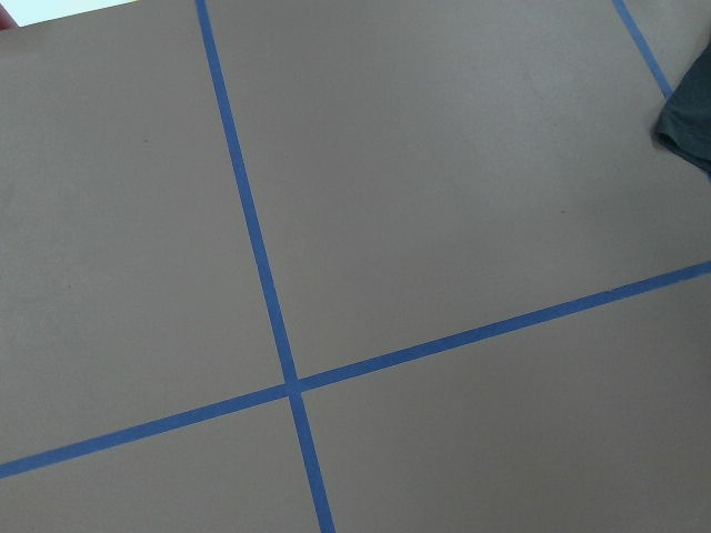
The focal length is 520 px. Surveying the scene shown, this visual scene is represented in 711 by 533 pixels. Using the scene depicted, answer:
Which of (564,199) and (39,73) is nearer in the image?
(564,199)

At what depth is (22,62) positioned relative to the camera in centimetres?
48.4

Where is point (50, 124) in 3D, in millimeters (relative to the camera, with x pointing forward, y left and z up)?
(466, 276, 131)

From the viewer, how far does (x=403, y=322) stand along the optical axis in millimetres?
418

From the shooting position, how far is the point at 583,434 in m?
0.39

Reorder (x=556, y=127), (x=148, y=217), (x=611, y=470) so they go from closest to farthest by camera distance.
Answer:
(x=611, y=470)
(x=148, y=217)
(x=556, y=127)

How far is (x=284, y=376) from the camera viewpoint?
0.40 m

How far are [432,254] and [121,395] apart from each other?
0.890ft

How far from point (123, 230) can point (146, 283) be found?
5.3cm

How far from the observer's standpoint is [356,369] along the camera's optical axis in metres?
0.41

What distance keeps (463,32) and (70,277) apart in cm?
42.0

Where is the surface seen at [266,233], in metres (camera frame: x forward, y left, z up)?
(0.438, 0.076, 0.030)

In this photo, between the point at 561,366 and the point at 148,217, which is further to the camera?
the point at 148,217

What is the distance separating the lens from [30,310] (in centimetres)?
41.7

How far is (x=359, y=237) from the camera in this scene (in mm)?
438

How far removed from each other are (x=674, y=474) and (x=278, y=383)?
0.31 meters

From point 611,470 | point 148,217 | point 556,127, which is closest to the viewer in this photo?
point 611,470

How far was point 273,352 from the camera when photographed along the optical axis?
410 millimetres

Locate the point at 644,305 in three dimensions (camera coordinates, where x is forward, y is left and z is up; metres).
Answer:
(0.424, -0.237, -0.030)

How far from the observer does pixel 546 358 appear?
0.41m

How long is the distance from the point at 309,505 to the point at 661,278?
0.34 metres

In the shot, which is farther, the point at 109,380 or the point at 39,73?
the point at 39,73

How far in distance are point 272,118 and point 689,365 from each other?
40.7 cm
